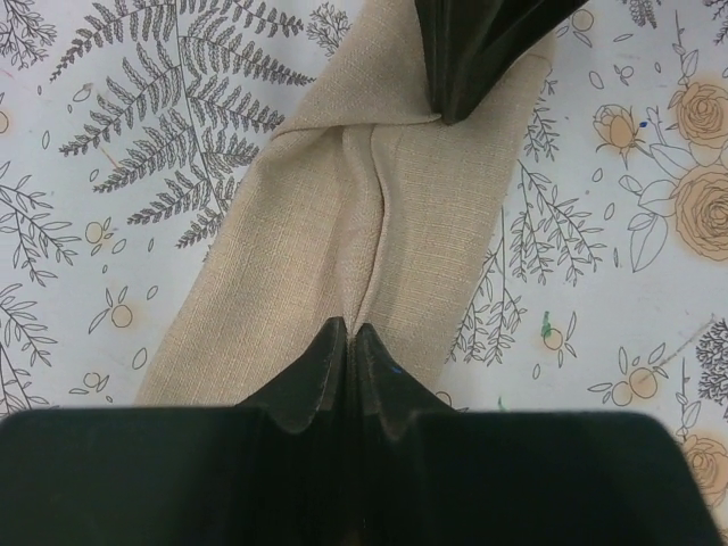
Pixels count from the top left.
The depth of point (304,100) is 161 millimetres.
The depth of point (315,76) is 176 millimetres.
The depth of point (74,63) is 171 millimetres.
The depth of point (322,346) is 115 millimetres.
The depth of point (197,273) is 171 millimetres.
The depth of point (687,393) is 180 millimetres.
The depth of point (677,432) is 179 millimetres.
